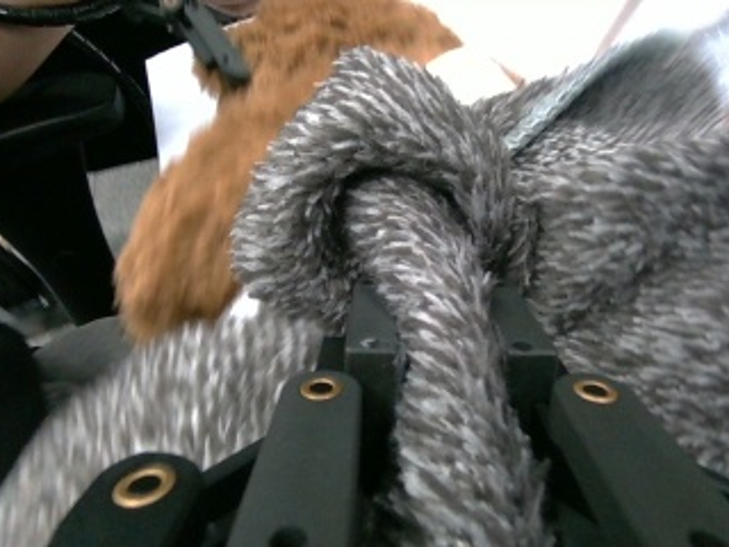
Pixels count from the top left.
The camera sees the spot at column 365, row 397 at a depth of 7 cm.
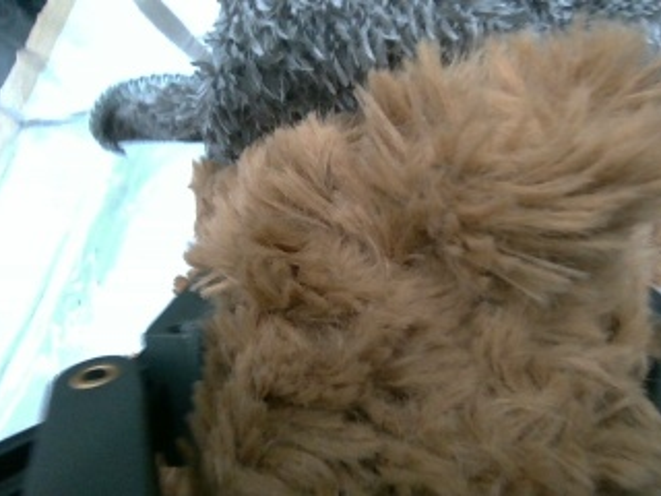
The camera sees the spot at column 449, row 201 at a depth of 7 cm.
